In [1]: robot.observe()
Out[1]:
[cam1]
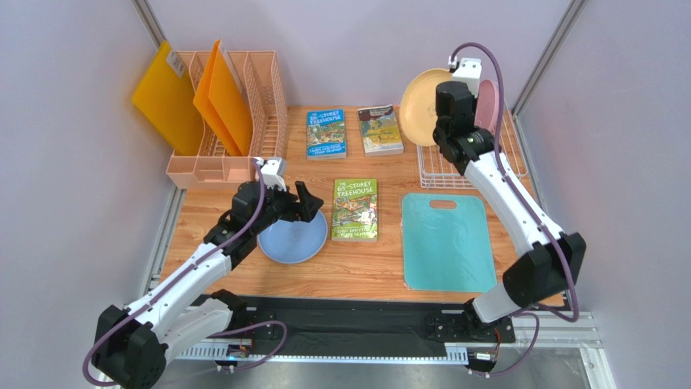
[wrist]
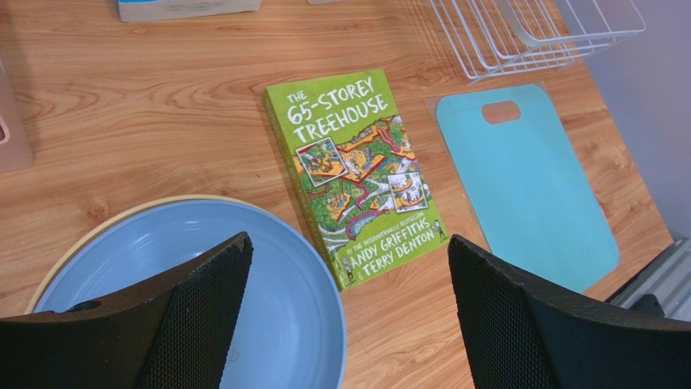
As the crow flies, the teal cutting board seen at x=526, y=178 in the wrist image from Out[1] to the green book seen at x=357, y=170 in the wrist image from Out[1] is 10.9 in.
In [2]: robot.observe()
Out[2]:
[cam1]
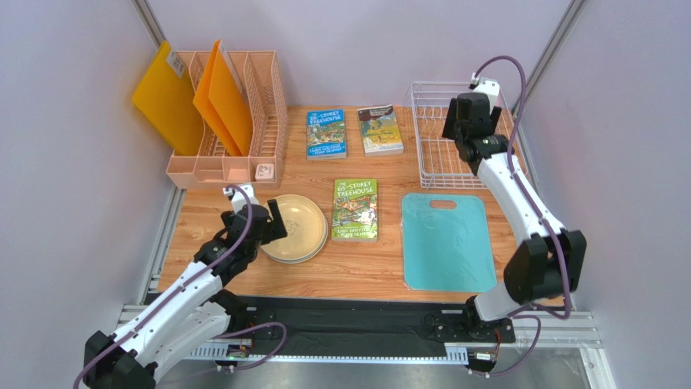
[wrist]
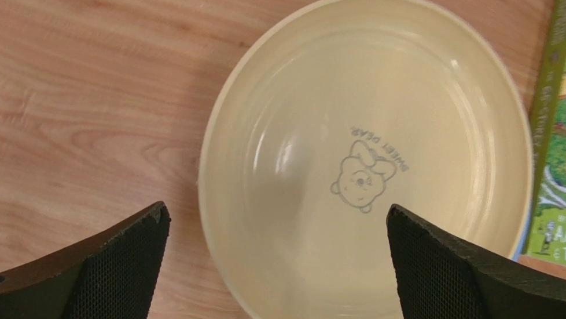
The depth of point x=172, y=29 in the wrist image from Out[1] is 12.6 in.
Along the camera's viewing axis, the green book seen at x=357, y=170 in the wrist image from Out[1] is 13.2 in out.
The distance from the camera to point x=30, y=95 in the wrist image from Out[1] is 10.2 in.
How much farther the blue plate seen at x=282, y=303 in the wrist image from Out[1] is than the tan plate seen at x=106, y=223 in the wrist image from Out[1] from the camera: 2.0 in.
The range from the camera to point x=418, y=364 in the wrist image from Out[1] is 13.1 in.
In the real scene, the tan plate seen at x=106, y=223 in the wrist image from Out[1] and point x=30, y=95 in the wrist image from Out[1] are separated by 4.9 in, point to point.
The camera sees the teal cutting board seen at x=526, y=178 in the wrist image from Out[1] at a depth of 18.9 in.
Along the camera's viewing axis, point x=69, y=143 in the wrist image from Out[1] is 10.3 in out.
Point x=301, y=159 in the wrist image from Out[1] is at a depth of 12.4 in.
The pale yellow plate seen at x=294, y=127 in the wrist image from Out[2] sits 8.9 in from the camera.
